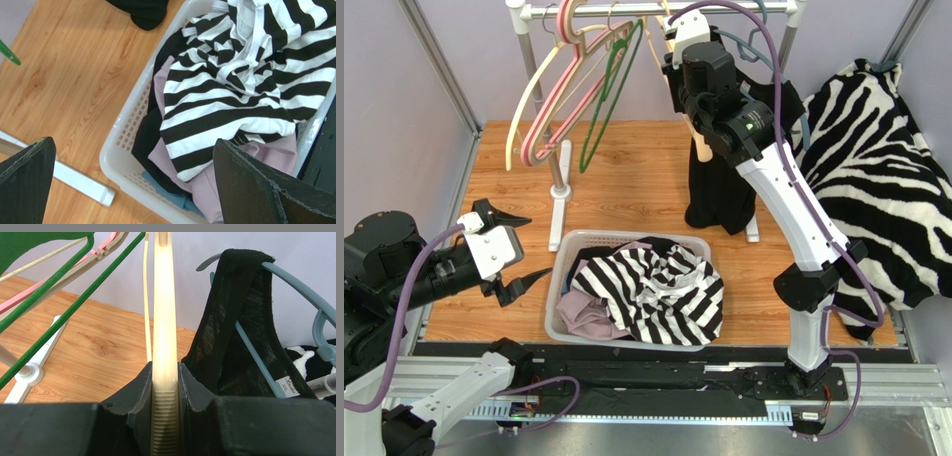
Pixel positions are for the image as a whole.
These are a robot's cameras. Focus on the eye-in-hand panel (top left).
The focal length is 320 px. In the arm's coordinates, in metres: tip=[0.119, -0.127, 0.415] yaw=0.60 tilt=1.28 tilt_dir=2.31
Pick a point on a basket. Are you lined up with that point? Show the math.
Basket: pixel (130, 112)
Spot straight below the gripper: (240, 207)
Offset right in the picture ≈ -0.145 m
Offset up in the picture ≈ 0.144 m
Picture right, in the arm's axes = (cos(yaw), sin(yaw)) = (cos(0.60), sin(0.60)) = (0.825, 0.565)
Picture up, in the arm's axes = (-sin(yaw), cos(yaw)) = (-0.565, 0.825)
Move = offset right × picture right + offset up × picture up = -0.145 × (0.825, 0.565) + 0.144 × (-0.565, 0.825) = (-0.201, 0.037) m
New position = tip + move = (0.119, -0.127) + (-0.201, 0.037) = (-0.082, -0.090) m
Distance to move = √((-0.201)² + 0.037²) = 0.204 m
Lined up (within 0.02 m)? 0.204 ≥ 0.02, so no
